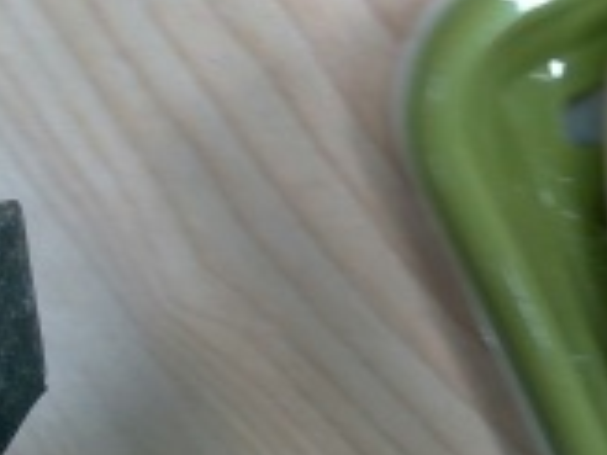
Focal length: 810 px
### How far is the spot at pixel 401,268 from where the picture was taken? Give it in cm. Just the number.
15.0

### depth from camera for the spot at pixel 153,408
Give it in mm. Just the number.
161

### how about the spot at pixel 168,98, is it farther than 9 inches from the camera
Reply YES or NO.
NO.

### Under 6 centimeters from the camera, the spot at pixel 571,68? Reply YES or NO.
NO.

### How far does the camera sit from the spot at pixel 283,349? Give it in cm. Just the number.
15.7

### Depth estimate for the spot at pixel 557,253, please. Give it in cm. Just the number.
14.2

